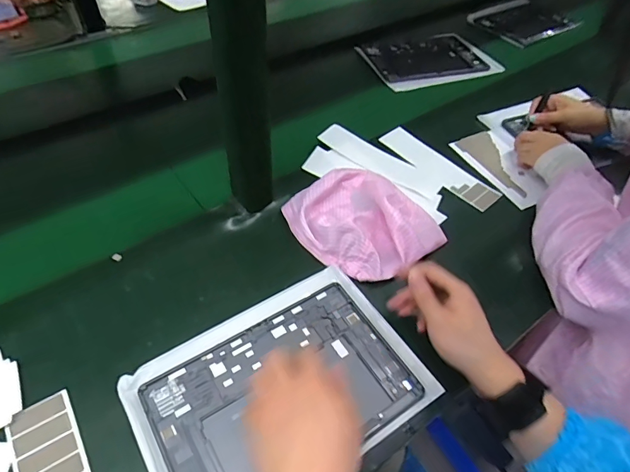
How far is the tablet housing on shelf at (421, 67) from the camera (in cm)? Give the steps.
Opposite edges: (355, 47), (504, 70)
True span ≈ 35.3 cm
Span in the image = sqrt((504 - 355)^2 + (70 - 47)^2) = 151 px
Focal length ≈ 410 px
Distance from the camera = focal length * true span / span in the image = 410 * 35.3 / 151 = 95.8 cm
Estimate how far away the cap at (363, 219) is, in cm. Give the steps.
Opposite edges: (314, 181), (402, 269)
True span ≈ 17.7 cm
Span in the image = sqrt((402 - 314)^2 + (269 - 181)^2) = 124 px
Distance from the camera = focal length * true span / span in the image = 410 * 17.7 / 124 = 58.5 cm
